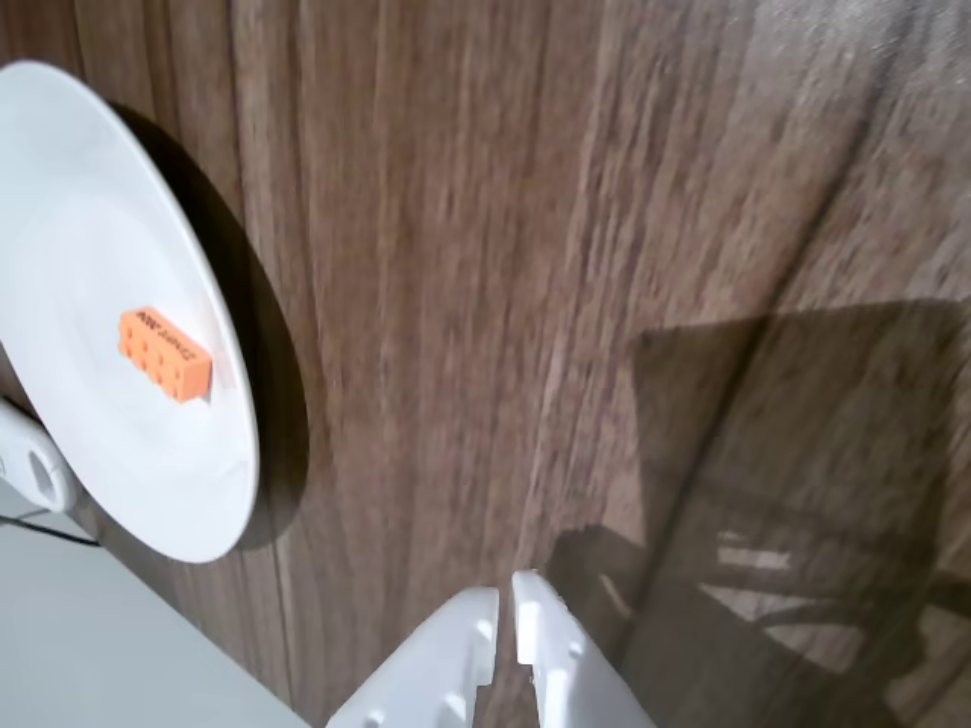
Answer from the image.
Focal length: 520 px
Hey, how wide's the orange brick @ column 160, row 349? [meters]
0.020 m

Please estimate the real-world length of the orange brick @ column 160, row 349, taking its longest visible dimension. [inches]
1.6 in

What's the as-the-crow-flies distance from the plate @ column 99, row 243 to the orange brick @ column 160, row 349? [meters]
0.060 m

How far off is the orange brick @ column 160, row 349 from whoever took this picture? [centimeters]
18.7 cm

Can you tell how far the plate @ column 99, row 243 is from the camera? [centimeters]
20.8 cm

